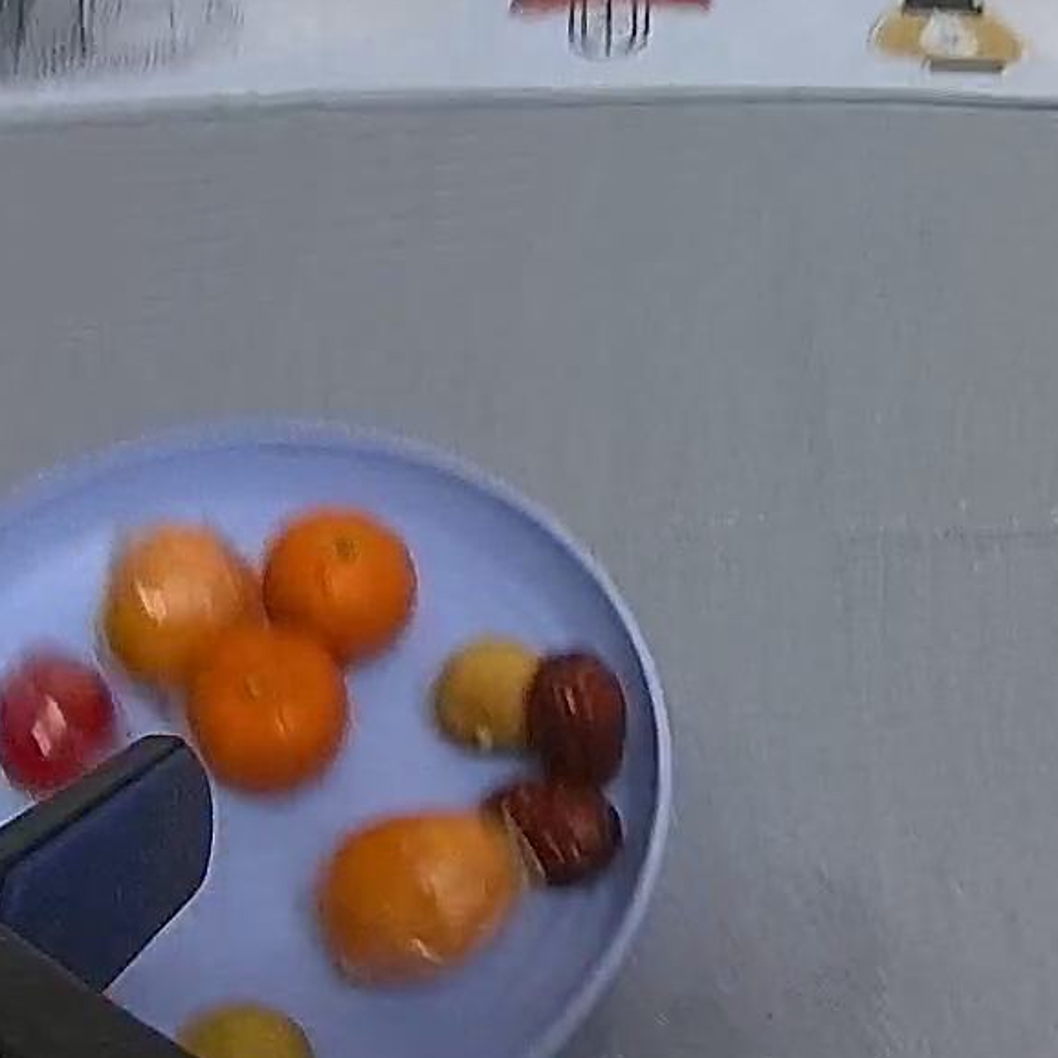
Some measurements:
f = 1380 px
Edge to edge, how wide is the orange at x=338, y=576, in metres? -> 0.037 metres
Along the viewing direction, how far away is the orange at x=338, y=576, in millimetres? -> Close to 311 millimetres.
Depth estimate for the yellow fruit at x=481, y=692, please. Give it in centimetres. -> It's roughly 30.1 centimetres from the lens.
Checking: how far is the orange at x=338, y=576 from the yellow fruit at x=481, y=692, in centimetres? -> 4.3 centimetres
